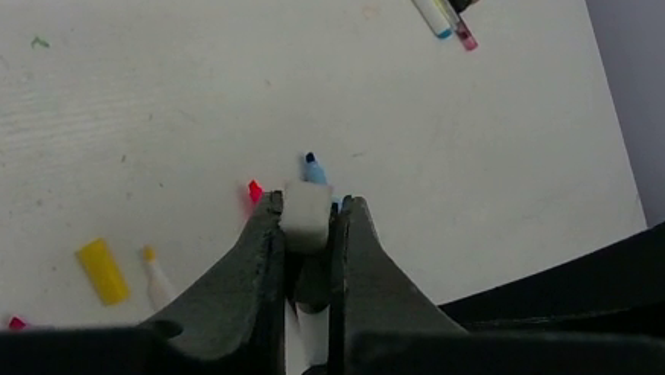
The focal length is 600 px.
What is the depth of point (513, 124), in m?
0.534
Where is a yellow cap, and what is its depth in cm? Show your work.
Location: (98, 262)
Opposite edges: (89, 243), (118, 302)
Apparent size = sqrt((118 - 89)^2 + (302 - 243)^2) = 66 px
Physical size ≈ 3.1 cm
Distance = focal length * physical size / apparent size = 600 * 3.1 / 66 = 28.2 cm
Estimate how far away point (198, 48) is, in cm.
34.0
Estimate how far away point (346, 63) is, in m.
0.413
